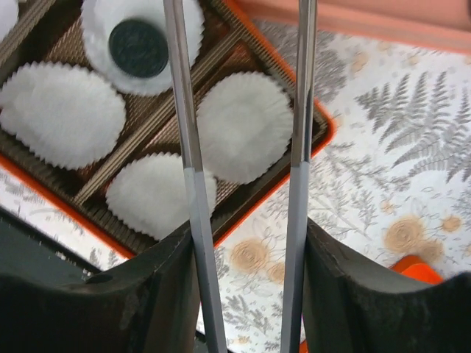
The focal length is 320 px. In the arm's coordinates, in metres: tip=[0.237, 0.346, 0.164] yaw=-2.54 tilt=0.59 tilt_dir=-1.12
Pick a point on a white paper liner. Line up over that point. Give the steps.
White paper liner: pixel (146, 194)
Spot straight below the gripper: (235, 152)
Offset right in the image ≈ -0.085 m
Offset up in the image ≈ -0.037 m
Image right, in the arm's axes = (cos(yaw), sin(yaw)) = (cos(-2.54), sin(-2.54)) = (-0.824, -0.566)
Image up, in the arm's axes = (-sin(yaw), cos(yaw)) = (0.566, -0.824)
Move = offset right * image right + offset up * image up = -0.085 * (-0.824, -0.566) + (-0.037) * (0.566, -0.824) = (0.049, 0.079) m
Target = tip + move = (0.237, 0.346) + (0.049, 0.079) = (0.286, 0.425) m
Length of the move = sqrt(0.049^2 + 0.079^2) = 0.093 m
Lined up already (within 0.02 m)? 0.093 >= 0.02, so no
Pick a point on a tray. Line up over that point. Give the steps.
Tray: pixel (43, 40)
Spot straight below the gripper: (235, 152)
Offset right in the image ≈ -0.145 m
Offset up in the image ≈ 0.096 m
Image right, in the arm's axes = (cos(yaw), sin(yaw)) = (cos(-2.54), sin(-2.54)) = (-0.824, -0.566)
Image up, in the arm's axes = (-sin(yaw), cos(yaw)) = (0.566, -0.824)
Move = offset right * image right + offset up * image up = -0.145 * (-0.824, -0.566) + 0.096 * (0.566, -0.824) = (0.174, 0.003) m
Target = tip + move = (0.237, 0.346) + (0.174, 0.003) = (0.411, 0.349) m
Length of the move = sqrt(0.174^2 + 0.003^2) = 0.174 m
Lined up already (within 0.02 m)? 0.174 >= 0.02, so no
